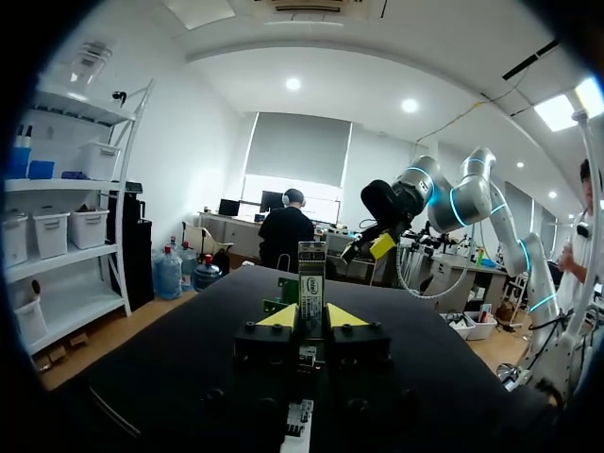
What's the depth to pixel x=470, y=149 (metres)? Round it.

2.34 m

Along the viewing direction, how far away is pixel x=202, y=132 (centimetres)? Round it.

216 cm

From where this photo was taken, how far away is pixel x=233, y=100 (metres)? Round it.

2.52 m

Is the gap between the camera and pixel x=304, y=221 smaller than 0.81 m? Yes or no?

no

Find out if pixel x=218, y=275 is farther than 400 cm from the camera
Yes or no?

no

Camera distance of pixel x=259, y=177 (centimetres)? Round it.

314 cm

